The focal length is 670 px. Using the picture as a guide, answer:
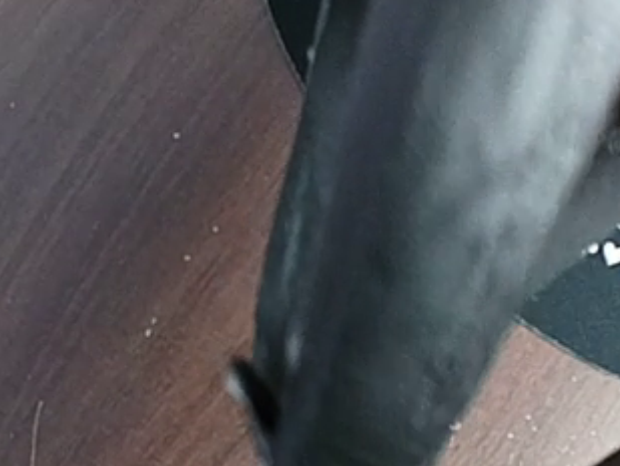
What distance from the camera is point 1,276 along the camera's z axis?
277 mm

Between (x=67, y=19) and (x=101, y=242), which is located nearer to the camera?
(x=101, y=242)

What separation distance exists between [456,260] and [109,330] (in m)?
0.25

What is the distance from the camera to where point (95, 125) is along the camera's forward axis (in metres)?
0.28

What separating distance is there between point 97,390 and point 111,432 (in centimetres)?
1.8

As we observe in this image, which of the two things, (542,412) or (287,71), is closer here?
(542,412)

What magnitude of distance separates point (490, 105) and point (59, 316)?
26.4cm

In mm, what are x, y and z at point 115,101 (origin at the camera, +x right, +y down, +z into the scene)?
(-85, -59, 286)

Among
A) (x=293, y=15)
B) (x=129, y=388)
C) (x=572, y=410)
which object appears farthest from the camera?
(x=293, y=15)

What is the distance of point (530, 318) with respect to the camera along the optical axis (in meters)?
0.24

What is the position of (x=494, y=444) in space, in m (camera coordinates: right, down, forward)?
(0.069, 0.077, 0.235)

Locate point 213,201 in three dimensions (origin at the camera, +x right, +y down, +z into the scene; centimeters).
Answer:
(-3.9, -1.3, 27.0)

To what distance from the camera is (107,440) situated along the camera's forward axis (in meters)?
0.26

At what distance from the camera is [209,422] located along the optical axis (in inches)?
9.87

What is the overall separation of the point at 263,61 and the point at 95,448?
0.18 metres

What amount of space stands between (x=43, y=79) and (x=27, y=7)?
0.151ft

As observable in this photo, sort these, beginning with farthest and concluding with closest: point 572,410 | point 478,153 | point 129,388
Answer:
point 129,388 → point 572,410 → point 478,153

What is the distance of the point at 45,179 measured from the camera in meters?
0.28

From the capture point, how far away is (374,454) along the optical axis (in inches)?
1.69

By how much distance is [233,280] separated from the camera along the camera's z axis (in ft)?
0.86

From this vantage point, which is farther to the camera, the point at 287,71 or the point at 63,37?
the point at 63,37

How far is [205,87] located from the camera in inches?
11.07
